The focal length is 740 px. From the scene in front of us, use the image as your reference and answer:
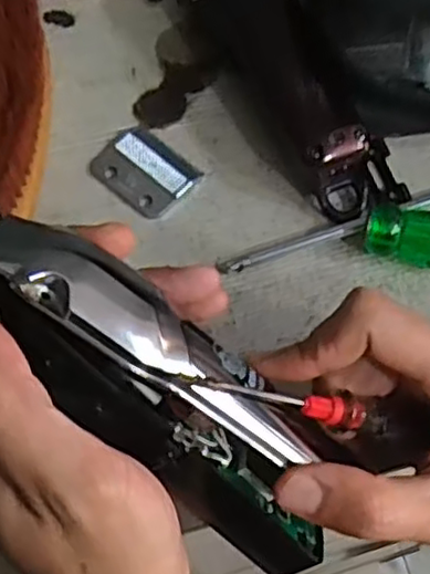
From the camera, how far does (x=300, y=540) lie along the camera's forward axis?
0.869 ft

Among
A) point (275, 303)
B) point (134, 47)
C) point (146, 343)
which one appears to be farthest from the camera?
point (134, 47)

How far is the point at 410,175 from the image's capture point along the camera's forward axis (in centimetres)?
37.8

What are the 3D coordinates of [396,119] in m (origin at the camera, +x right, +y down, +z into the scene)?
(0.089, -0.080, 0.369)

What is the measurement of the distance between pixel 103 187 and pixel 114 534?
0.711 feet

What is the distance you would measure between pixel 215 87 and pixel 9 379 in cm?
24.5

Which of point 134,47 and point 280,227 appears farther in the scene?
point 134,47

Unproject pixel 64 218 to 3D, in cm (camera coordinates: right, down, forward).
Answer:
(-7.2, -3.2, 37.9)

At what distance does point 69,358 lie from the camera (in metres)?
0.228

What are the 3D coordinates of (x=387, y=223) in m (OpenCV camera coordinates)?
(0.080, -0.029, 0.346)

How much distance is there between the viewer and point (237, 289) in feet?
1.174

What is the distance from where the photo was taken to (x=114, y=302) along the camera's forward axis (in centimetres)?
23.0

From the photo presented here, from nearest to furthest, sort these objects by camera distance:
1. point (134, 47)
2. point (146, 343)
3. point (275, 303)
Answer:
point (146, 343) → point (275, 303) → point (134, 47)

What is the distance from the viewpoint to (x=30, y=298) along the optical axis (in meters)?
0.221

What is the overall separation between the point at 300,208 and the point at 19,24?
15.9 centimetres

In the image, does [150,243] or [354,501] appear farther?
[150,243]

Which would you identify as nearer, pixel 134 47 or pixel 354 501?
pixel 354 501

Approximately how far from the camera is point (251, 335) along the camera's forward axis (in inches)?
13.79

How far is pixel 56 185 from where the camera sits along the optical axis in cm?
38.7

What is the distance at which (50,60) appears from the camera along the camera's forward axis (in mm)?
418

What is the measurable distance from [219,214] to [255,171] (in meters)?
0.030

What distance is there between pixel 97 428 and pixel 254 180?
185 millimetres

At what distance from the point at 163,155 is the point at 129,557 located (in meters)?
0.228
